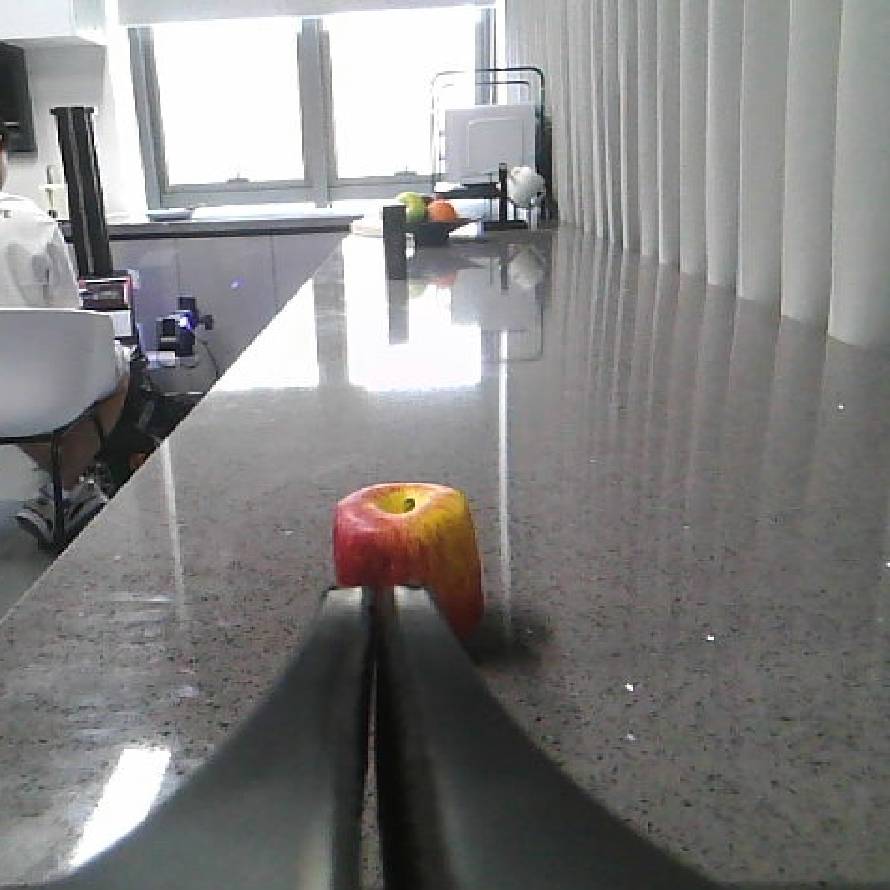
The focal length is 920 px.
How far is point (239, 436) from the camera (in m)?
0.760
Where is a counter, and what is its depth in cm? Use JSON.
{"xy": [680, 562], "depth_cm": 48.4}
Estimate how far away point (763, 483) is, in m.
0.588
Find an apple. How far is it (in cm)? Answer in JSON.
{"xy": [406, 554], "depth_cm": 37.7}
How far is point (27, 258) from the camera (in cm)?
219.9
